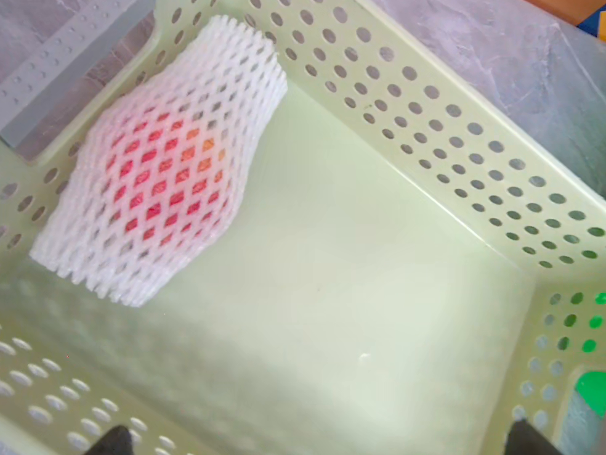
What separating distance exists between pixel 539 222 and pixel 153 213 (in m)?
0.213

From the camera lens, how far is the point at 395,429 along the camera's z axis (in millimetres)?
238

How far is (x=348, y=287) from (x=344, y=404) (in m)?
0.061

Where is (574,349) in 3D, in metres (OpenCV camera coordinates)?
(0.154, 0.064, 0.229)

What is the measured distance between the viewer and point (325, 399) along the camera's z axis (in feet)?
0.762

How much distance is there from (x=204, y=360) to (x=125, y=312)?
0.150 ft

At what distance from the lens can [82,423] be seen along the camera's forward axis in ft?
0.522

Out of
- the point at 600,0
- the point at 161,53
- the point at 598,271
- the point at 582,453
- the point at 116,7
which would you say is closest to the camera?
the point at 116,7

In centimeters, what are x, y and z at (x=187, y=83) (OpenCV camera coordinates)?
(-5.1, -6.0, 18.5)

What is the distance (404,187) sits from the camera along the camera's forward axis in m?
0.272

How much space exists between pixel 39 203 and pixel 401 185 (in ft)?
0.659

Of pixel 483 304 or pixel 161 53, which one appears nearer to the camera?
pixel 161 53

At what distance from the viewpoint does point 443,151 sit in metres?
0.239

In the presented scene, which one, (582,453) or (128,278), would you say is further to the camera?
(582,453)

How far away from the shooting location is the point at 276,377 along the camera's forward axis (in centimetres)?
22.8

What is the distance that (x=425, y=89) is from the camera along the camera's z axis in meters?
0.211

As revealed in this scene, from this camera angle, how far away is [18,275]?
8.07 inches

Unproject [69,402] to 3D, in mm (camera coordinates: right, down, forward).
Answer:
(-89, 62, 165)

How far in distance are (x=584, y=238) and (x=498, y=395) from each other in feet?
0.342

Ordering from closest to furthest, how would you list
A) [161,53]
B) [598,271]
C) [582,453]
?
[161,53], [598,271], [582,453]

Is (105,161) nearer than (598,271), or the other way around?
(105,161)

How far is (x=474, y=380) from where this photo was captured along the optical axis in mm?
257

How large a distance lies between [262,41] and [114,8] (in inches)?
2.64
